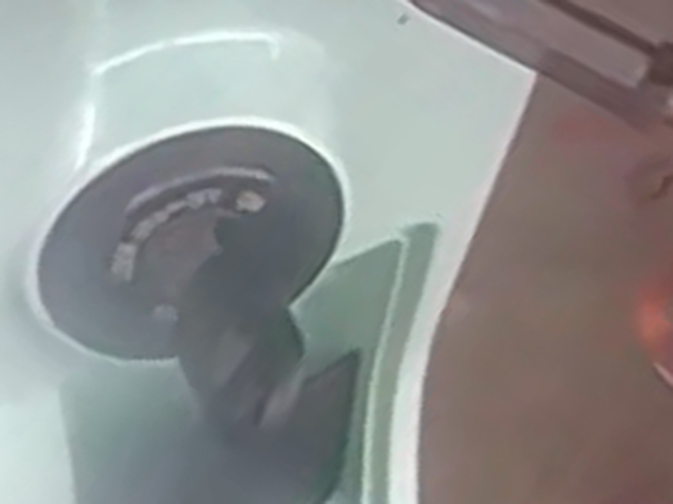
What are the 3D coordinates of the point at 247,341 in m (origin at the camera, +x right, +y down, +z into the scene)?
(-0.017, 0.017, 0.308)

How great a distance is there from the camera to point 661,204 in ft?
5.85

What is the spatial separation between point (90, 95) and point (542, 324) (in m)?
1.45

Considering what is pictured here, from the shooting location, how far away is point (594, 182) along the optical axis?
183.0 centimetres

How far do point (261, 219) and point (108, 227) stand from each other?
3.1cm

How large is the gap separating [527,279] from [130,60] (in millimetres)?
1499

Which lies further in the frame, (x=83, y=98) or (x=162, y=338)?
(x=162, y=338)

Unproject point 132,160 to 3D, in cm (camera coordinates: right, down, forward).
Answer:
(-4.0, -1.8, 31.6)

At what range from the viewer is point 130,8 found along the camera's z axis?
0.991 ft

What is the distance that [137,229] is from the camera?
32.4 centimetres

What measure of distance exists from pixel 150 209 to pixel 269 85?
0.04 m

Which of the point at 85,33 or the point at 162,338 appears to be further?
the point at 162,338

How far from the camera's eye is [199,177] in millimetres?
320

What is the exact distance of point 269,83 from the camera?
33.7 centimetres

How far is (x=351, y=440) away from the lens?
0.59m

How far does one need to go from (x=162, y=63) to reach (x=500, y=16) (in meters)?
0.16

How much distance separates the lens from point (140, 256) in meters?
0.33

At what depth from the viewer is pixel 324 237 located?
34.0cm

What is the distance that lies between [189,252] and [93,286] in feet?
0.07

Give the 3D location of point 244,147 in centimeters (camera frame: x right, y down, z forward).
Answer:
(-1.8, -2.1, 31.9)
